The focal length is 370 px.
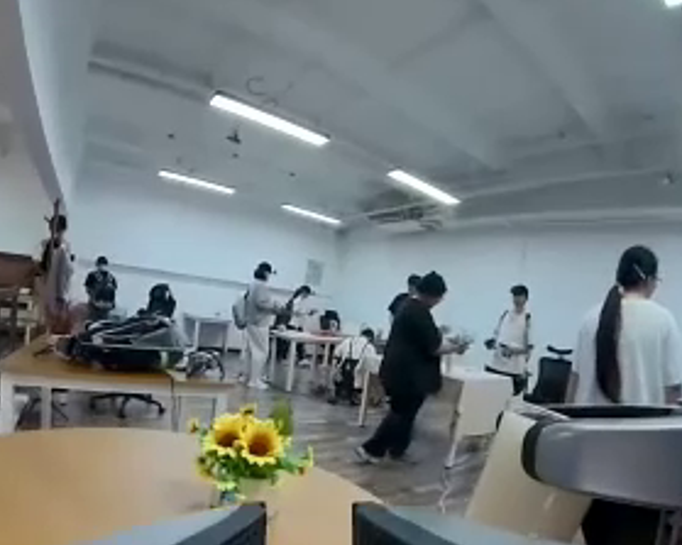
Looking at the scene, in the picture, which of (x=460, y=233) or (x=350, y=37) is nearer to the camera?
(x=350, y=37)

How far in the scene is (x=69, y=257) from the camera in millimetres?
2453

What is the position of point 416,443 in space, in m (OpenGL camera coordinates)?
(0.761, -1.643, -3.322)

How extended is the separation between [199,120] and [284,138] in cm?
121.2

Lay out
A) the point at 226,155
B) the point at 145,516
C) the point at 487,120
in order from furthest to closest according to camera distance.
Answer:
1. the point at 226,155
2. the point at 487,120
3. the point at 145,516

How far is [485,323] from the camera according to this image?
542.5cm

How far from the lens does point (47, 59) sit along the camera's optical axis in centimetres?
171.5

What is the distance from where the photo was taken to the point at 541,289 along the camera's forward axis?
499.9cm

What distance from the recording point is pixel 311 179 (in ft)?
21.685

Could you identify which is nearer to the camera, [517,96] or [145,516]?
[145,516]

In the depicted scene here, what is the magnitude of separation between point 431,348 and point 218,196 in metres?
5.150

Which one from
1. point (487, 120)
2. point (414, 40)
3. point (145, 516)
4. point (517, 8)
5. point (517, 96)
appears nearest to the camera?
point (145, 516)

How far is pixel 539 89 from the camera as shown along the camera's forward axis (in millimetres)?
3628

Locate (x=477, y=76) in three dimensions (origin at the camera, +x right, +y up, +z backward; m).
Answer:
(1.434, 2.061, -3.646)

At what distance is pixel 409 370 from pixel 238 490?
8.396 ft

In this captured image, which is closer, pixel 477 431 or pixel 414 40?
pixel 477 431

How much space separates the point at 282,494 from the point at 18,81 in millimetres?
2359

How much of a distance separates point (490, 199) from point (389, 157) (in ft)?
5.439

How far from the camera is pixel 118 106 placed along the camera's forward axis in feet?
14.009

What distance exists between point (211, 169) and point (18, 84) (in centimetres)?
470.8

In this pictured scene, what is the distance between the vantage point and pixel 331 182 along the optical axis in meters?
6.593

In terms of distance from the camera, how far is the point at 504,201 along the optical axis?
5.421m

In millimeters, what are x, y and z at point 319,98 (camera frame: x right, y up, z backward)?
(-241, 2102, -4333)
